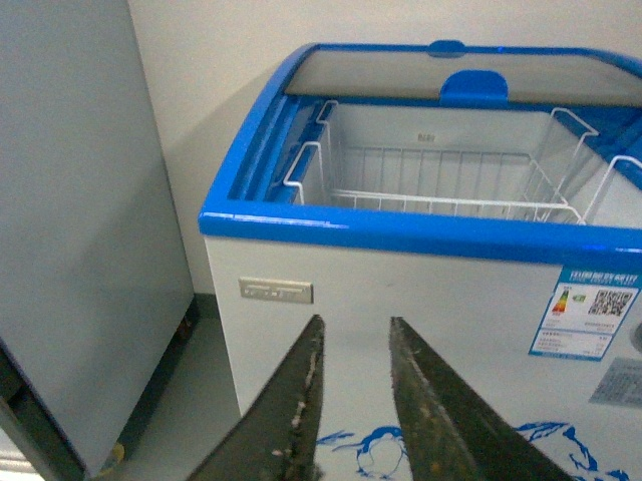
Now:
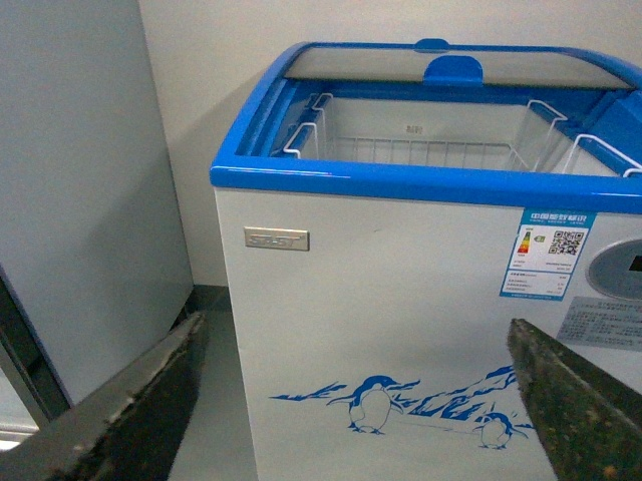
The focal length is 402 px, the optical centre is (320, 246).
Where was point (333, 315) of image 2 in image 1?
[340, 368]
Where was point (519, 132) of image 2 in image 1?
[540, 142]
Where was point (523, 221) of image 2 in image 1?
[560, 280]
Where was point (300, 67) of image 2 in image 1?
[302, 80]
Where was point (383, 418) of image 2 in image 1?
[394, 465]
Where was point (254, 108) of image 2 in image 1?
[250, 135]
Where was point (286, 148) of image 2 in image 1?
[286, 180]
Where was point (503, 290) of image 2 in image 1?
[532, 348]
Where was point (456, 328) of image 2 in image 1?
[477, 384]
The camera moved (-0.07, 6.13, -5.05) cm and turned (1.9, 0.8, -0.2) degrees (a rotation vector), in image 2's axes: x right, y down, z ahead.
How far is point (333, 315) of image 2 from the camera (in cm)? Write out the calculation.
In image 1: (340, 368)
Lens distortion: small
Without the rotation = (340, 368) rotated by (-1.9, -0.8, 0.2) degrees = (334, 383)
Parallax in y = 383 - 315 = 68 px
Pixels from centre = 383 - 246 = 137 px
Depth = (focal length * move down - pixels from centre * move ahead) / parallax = (402 * 6.13 - 137 * (-5.05)) / 68 = (2464.26 - (-691.85)) / 68 = 3156.11 / 68 = 46.4 cm
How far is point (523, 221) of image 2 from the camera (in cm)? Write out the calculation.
In image 1: (560, 280)
Lens distortion: small
Without the rotation = (560, 280) rotated by (-1.9, -0.8, 0.2) degrees = (553, 294)
Parallax in y = 294 - 221 = 73 px
Pixels from centre = 294 - 246 = 48 px
Depth = (focal length * move down - pixels from centre * move ahead) / parallax = (402 * 6.13 - 48 * (-5.05)) / 73 = (2464.26 - (-242.4)) / 73 = 2706.66 / 73 = 37.1 cm
